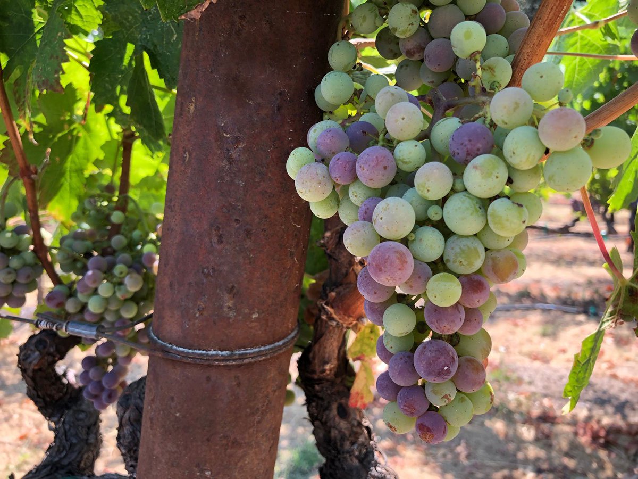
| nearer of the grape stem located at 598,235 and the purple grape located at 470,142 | The purple grape |
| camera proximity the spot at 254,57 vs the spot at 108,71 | The spot at 254,57 |
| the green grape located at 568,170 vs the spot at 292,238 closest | The green grape located at 568,170 |
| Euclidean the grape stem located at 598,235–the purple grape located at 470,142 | 129 mm |
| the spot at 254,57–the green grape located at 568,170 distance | 126 mm |
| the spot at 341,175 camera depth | 273 mm |
